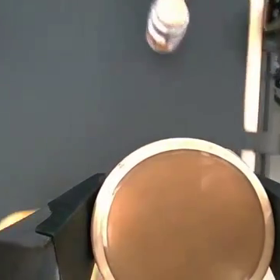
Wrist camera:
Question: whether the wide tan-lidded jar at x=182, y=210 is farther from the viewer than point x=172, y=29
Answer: no

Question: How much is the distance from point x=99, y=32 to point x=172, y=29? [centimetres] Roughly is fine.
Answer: around 10 centimetres

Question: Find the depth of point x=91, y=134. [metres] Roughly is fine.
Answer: around 0.31 metres

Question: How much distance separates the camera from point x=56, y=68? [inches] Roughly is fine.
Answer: around 12 inches

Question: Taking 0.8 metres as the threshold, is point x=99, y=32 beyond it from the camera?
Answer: no

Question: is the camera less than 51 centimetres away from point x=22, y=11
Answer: yes

